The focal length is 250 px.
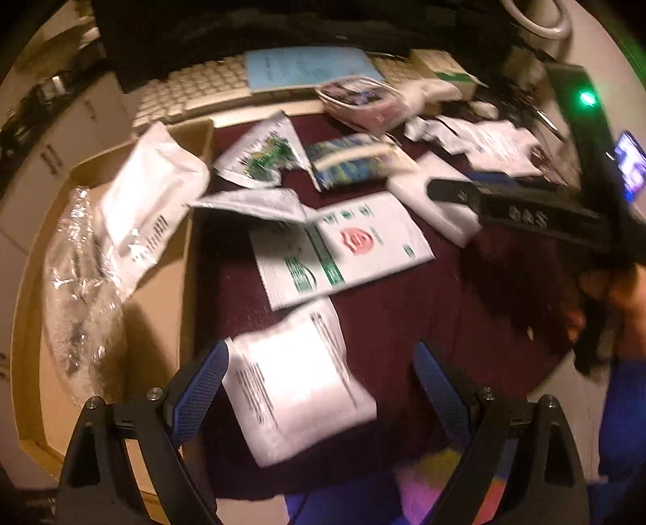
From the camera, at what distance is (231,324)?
0.14m

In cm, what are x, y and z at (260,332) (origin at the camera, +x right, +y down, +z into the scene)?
(-3.4, 3.4, 13.3)

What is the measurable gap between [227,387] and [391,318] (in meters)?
0.10

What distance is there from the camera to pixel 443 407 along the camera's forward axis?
7.6 cm

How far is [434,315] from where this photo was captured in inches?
5.62

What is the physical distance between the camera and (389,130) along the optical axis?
0.688 ft

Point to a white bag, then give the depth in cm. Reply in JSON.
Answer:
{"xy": [145, 210], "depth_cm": 13.6}

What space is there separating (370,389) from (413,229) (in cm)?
11.2

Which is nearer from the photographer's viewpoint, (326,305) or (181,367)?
(181,367)

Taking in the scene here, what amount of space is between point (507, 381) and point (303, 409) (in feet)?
0.45

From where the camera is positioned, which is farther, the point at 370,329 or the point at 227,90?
the point at 227,90

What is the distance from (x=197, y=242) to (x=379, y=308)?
0.387 feet

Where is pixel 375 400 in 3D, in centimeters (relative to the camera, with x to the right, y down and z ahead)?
(2.9, 7.0, 12.0)

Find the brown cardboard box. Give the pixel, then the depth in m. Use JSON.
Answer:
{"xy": [161, 291], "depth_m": 0.136}

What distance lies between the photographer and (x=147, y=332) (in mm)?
123

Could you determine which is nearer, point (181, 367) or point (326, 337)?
point (181, 367)

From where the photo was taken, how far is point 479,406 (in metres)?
0.06

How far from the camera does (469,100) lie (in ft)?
0.95

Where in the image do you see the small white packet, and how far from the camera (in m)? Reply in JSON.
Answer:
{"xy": [294, 383], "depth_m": 0.118}

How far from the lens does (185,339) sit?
0.335 ft
